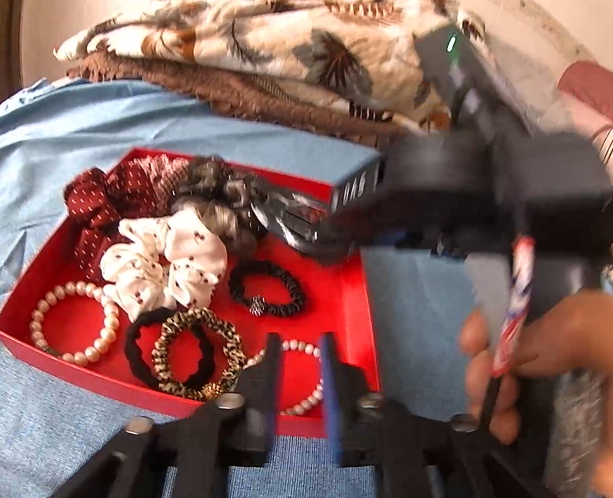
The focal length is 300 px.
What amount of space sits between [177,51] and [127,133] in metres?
0.182

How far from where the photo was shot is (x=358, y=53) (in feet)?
1.372

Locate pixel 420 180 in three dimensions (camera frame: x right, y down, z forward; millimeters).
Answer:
(35, -21, 87)

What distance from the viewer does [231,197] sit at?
0.242 m

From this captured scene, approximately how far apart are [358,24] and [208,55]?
0.261 metres

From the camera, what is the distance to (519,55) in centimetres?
54.8

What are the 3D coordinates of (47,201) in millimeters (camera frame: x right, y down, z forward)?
(-270, -54, 227)

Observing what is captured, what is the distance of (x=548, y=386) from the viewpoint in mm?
70

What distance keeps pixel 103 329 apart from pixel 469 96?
0.749 feet

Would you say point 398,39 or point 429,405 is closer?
point 429,405

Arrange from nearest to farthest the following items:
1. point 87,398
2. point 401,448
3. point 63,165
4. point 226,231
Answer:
point 401,448 < point 87,398 < point 226,231 < point 63,165

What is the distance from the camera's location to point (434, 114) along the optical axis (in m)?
0.520

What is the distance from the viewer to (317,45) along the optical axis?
16.11 inches

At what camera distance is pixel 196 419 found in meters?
0.066

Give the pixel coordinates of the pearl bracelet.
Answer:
[305, 376]

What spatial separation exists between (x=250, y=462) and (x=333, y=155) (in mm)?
444

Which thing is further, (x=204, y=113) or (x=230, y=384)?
(x=204, y=113)

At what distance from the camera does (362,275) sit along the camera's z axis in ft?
0.717
